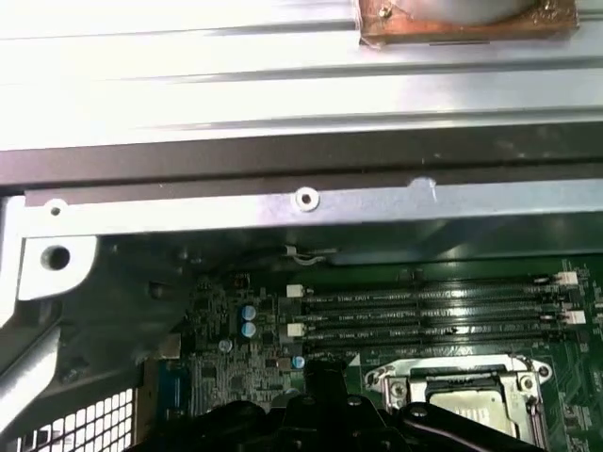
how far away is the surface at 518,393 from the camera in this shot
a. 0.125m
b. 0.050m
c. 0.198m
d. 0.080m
c
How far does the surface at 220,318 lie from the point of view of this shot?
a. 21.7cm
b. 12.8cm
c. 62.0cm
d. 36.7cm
a
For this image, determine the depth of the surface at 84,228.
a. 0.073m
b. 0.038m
a
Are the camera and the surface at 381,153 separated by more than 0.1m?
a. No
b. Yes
a
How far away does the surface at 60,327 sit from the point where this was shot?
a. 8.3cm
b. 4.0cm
a
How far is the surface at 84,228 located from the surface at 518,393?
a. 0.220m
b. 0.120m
a
